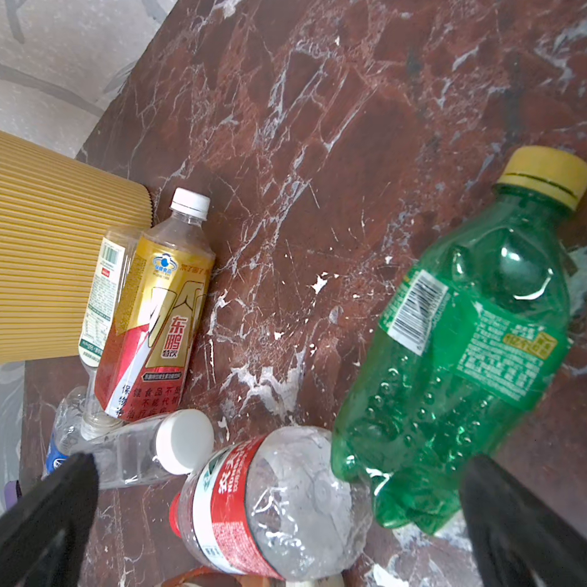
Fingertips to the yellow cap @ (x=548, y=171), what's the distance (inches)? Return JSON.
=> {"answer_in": 5.8}
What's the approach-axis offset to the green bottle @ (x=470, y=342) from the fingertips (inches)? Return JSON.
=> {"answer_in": 2.5}
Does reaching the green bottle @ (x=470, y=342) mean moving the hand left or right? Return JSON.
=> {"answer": "right"}
